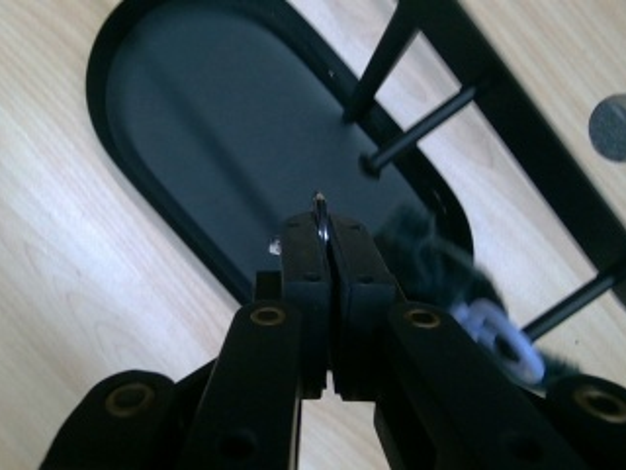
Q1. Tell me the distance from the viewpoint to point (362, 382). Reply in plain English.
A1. 83 millimetres from the camera.

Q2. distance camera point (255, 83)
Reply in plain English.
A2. Its depth is about 297 millimetres.

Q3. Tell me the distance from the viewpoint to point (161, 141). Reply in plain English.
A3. Estimated at 293 millimetres.

